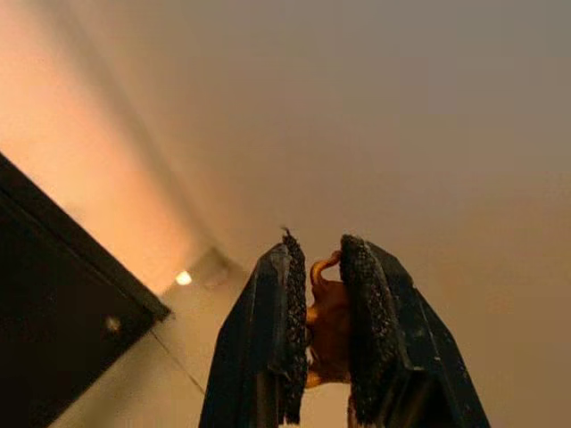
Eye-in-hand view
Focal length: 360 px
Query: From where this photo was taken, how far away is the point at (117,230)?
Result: approximately 83.6 cm
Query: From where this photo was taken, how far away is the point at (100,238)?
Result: approximately 82.4 cm
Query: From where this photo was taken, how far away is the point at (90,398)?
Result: approximately 83.7 cm
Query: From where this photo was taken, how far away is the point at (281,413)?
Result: approximately 7.3 cm
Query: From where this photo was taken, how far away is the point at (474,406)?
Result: approximately 6.3 cm
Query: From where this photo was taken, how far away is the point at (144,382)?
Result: approximately 84.8 cm
